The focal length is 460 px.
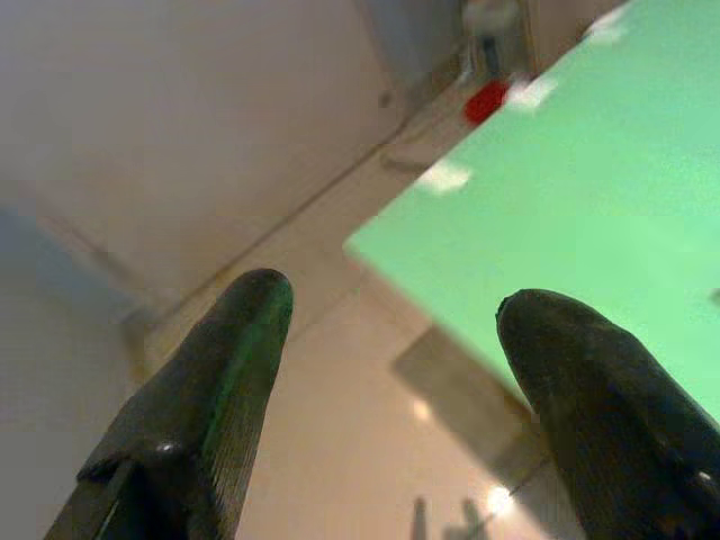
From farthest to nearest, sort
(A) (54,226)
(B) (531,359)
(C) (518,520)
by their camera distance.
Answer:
(A) (54,226), (C) (518,520), (B) (531,359)

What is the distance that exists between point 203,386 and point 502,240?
0.333m

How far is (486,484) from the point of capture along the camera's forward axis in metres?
0.747

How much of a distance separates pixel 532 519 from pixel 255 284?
76.7 cm

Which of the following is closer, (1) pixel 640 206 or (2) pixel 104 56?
(1) pixel 640 206

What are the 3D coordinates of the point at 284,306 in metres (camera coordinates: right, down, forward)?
(-0.017, 0.008, 0.099)

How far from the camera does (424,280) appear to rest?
372 mm

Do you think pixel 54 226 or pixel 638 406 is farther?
pixel 54 226

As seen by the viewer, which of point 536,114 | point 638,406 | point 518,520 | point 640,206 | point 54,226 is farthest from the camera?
point 54,226

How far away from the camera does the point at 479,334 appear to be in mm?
322

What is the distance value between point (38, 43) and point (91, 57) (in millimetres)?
78

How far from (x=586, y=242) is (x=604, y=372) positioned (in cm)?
29.8

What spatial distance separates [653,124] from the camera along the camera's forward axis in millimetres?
374

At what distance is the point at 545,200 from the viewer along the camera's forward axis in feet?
1.215

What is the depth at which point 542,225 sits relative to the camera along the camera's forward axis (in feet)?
1.168

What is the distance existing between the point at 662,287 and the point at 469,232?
14.4cm

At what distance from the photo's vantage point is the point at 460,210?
402mm

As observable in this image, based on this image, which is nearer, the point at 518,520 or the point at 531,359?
the point at 531,359

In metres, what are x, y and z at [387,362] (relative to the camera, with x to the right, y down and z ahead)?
(0.052, 0.181, 0.900)

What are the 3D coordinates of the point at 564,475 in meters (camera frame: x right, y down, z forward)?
(0.034, 0.034, 0.076)

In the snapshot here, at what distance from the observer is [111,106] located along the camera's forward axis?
884 mm

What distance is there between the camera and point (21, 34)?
30.85 inches

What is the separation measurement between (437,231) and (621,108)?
19.5 cm
